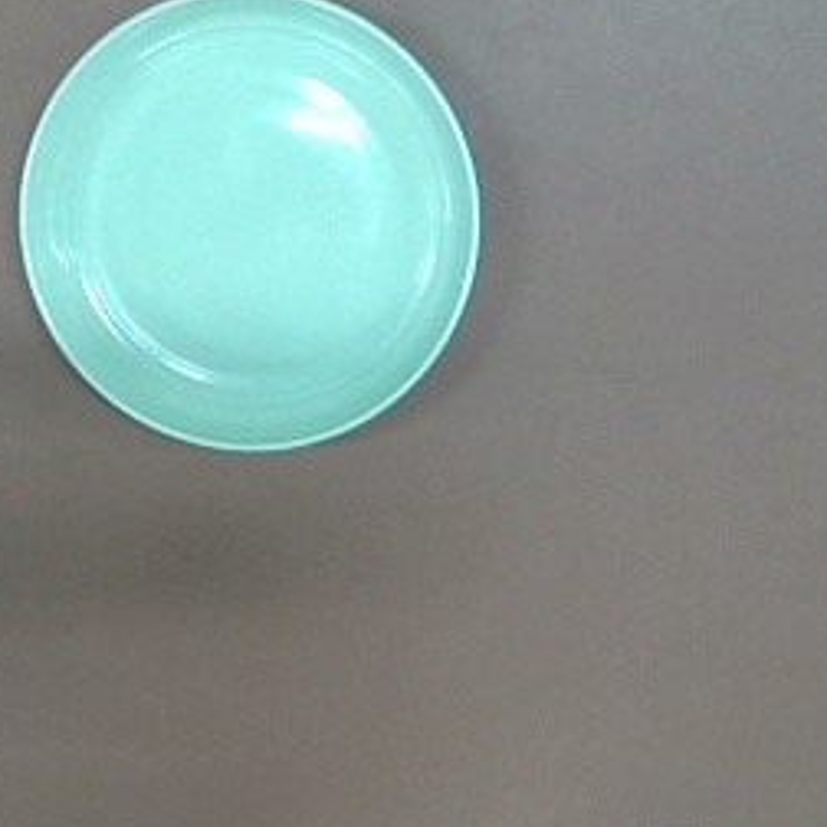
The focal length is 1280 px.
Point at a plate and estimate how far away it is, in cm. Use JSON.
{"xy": [247, 214], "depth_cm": 56.7}
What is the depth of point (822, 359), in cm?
57.3
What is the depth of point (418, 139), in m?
0.553
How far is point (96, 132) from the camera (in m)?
0.557
